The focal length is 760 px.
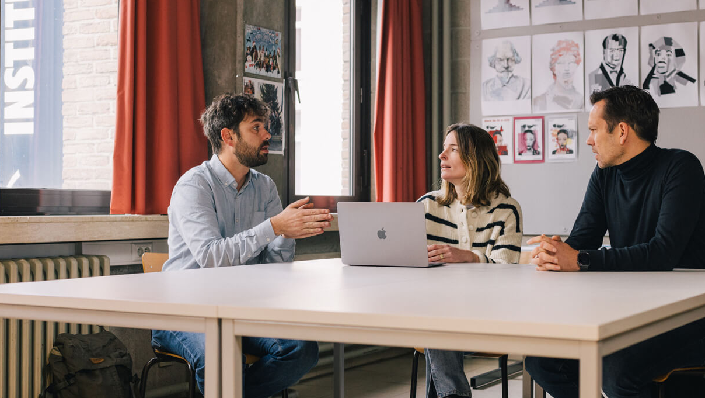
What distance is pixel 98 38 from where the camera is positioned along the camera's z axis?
123 inches

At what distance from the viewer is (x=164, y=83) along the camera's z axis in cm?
308

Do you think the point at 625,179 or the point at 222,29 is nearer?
the point at 625,179

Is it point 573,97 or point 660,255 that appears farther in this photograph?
point 573,97

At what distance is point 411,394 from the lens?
2.52 meters

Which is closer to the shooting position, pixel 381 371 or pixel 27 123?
pixel 27 123

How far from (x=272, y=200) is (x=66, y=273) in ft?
2.53

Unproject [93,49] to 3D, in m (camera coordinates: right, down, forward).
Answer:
(-1.05, -0.61, 3.11)

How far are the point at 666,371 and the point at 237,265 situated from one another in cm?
129

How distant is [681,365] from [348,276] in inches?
36.4

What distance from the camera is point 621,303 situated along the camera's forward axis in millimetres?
1389

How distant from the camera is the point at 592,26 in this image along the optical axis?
4335 mm

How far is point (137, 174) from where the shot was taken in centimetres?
297

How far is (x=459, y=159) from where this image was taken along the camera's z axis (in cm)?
292

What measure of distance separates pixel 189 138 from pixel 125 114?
31 cm

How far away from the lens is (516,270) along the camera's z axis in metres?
2.17

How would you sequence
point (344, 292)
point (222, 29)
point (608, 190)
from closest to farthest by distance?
point (344, 292) < point (608, 190) < point (222, 29)

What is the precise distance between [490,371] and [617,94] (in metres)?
2.10

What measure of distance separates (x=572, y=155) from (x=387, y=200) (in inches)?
43.9

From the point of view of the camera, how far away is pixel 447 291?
1602 mm

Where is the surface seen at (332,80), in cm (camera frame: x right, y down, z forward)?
(-12, -70, 452)

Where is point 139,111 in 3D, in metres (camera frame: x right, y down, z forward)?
(-0.83, -0.34, 2.98)

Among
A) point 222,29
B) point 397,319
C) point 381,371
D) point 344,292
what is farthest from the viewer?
point 381,371
